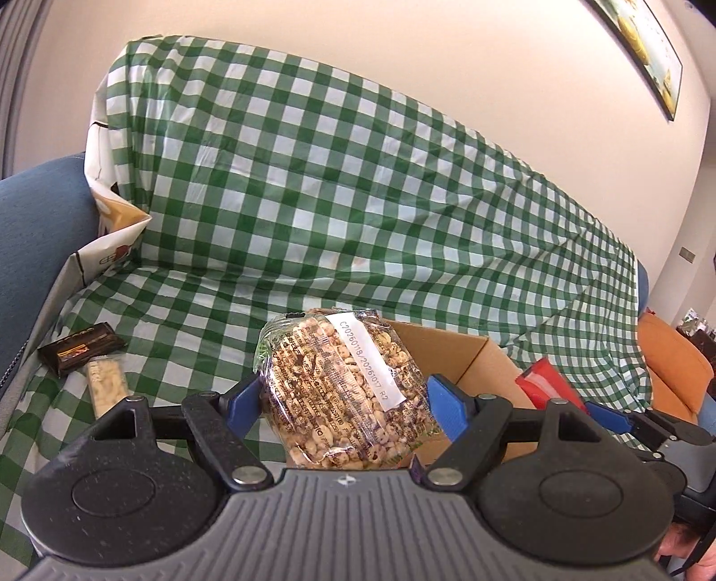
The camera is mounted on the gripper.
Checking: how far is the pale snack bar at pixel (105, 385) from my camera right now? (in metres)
0.267 metres
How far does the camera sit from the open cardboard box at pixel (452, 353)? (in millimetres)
455 millimetres
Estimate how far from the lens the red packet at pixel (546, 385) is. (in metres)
0.251 metres
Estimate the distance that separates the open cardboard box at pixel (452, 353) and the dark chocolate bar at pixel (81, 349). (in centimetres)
48.6 centimetres
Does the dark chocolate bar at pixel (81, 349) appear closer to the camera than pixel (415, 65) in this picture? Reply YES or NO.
YES
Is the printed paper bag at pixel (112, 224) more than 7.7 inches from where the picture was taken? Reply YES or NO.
YES
